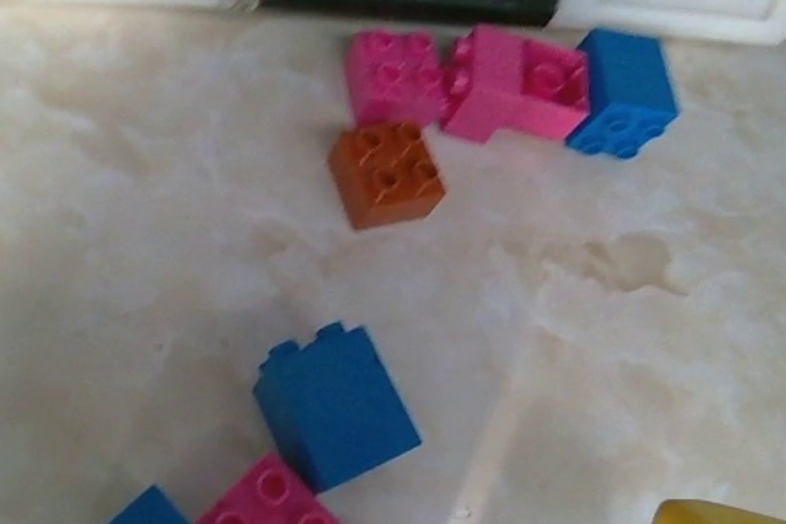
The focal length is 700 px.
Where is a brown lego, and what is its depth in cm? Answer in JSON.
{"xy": [382, 166], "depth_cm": 24.5}
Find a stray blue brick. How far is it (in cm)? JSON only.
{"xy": [634, 107], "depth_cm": 26.9}
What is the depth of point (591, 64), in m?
0.28
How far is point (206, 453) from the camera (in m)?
0.21
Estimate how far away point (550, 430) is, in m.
0.24
